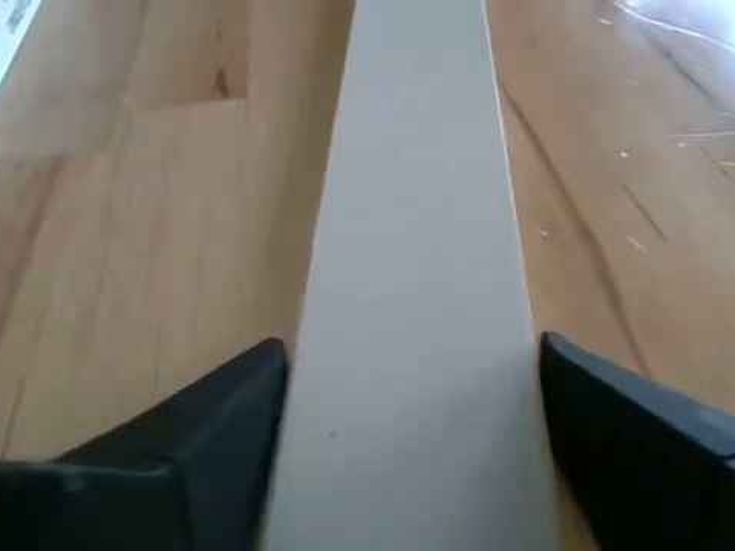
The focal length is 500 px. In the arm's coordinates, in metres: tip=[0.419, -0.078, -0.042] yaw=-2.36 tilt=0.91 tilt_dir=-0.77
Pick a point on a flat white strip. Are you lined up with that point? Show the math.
Flat white strip: at (408, 230)
Going straight down, the gripper lands at: (417, 361)
Gap right in the image: about -0.002 m
Gap up in the image: about 0.028 m
Image right, in the arm's axes = (cos(yaw), sin(yaw)) = (cos(-2.36), sin(-2.36)) = (-0.710, -0.704)
Image up, in the arm's axes = (-sin(yaw), cos(yaw)) = (0.704, -0.710)
Move = gap right * image right + gap up * image up = -0.002 * (-0.710, -0.704) + 0.028 * (0.704, -0.710) = (0.021, -0.018) m
Target = tip + move = (0.419, -0.078) + (0.021, -0.018) = (0.440, -0.096) m
Length of the move = sqrt(0.021^2 + (-0.018)^2) = 0.028 m
Lined up (within 0.02 m)? 0.028 >= 0.02, so no
